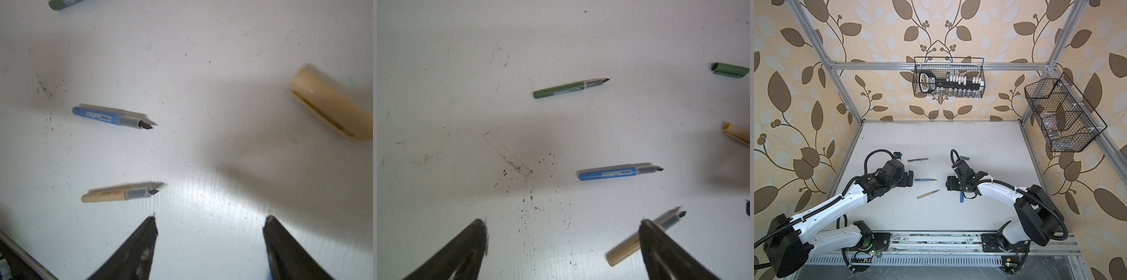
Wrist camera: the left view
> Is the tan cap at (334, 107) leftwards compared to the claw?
No.
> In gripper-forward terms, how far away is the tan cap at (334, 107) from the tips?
Still 3.2 centimetres.
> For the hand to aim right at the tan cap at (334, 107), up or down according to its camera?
Camera frame says up.
